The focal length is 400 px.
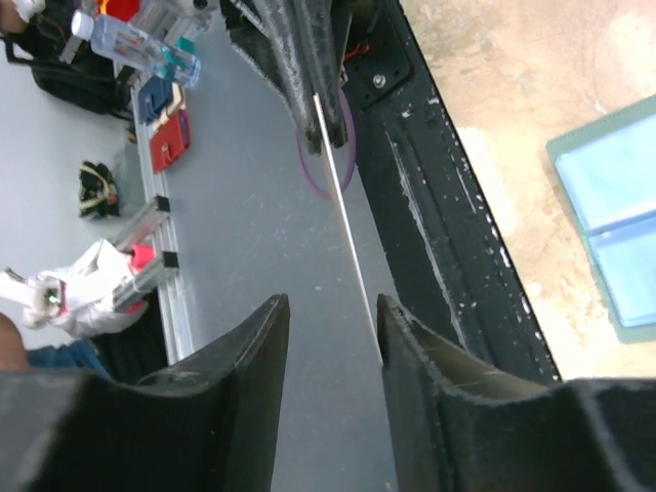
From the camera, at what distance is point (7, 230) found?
200.3cm

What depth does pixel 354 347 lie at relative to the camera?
43.3 centimetres

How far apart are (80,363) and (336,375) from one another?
30.22 inches

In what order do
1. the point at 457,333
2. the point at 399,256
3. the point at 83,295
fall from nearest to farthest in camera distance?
the point at 457,333
the point at 399,256
the point at 83,295

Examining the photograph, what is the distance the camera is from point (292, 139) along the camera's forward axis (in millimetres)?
516

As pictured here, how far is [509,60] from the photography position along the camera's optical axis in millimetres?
348

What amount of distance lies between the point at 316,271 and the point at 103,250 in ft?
1.85

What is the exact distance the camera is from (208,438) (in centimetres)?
5.6

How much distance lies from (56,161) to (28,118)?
27.8 centimetres

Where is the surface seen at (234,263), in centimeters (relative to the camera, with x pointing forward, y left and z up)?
(58.2, 14.7, -1.7)

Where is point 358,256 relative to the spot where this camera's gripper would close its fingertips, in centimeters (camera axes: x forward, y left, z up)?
(28.6, -2.5, 1.3)

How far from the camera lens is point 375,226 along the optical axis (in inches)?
16.68

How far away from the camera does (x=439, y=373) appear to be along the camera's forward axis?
0.244ft

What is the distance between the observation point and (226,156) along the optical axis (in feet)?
2.01

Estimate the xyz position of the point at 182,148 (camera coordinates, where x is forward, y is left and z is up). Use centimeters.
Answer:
(67.5, 25.8, 17.5)

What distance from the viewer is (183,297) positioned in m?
0.67

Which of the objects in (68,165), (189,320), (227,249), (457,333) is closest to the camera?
(457,333)

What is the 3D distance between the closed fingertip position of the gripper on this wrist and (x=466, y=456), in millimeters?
96

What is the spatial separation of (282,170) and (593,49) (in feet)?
1.15

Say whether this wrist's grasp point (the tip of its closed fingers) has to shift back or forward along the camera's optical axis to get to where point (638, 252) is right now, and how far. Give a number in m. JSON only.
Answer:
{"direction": "forward", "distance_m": 0.125}

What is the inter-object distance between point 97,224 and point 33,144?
552 mm

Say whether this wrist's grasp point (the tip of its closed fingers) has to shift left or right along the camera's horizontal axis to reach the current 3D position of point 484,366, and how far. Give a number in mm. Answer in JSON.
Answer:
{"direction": "right", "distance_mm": 31}

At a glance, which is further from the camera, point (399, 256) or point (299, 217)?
point (299, 217)

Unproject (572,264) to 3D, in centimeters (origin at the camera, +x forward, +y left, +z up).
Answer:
(30.8, -18.2, -1.0)

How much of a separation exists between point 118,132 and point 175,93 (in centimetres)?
233.2

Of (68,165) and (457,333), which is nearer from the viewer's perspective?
(457,333)

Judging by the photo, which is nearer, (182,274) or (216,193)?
(216,193)
